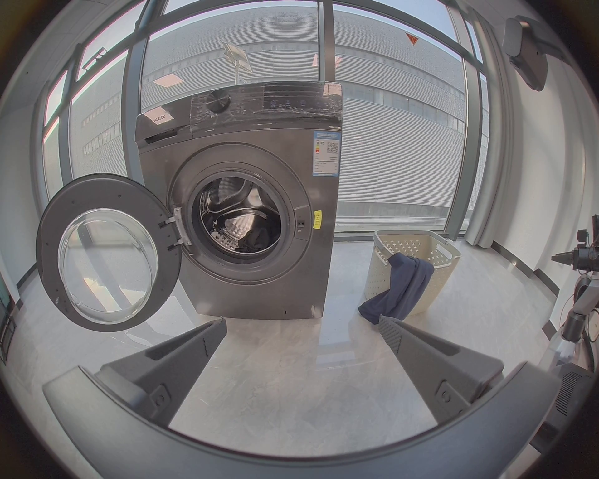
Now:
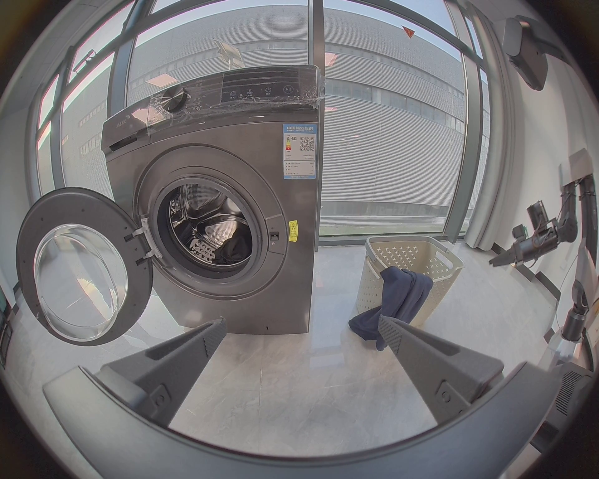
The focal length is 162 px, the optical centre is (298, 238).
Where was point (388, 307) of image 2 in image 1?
[396, 288]
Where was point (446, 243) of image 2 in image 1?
[447, 239]
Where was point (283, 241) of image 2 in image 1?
[307, 229]
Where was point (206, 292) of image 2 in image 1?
[231, 278]
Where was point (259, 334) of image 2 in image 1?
[276, 320]
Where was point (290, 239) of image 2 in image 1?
[314, 226]
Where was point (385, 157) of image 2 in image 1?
[389, 158]
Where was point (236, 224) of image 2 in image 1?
[254, 218]
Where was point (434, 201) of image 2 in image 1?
[435, 202]
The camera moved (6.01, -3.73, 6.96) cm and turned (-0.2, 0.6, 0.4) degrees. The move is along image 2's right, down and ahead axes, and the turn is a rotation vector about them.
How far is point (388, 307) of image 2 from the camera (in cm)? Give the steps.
In image 1: (396, 288)
Lens distortion: too large to triangulate
Estimated depth ≈ 41.9 cm
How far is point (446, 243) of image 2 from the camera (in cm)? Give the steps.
In image 1: (447, 239)
Lens distortion: too large to triangulate
Estimated depth ≈ 129.2 cm
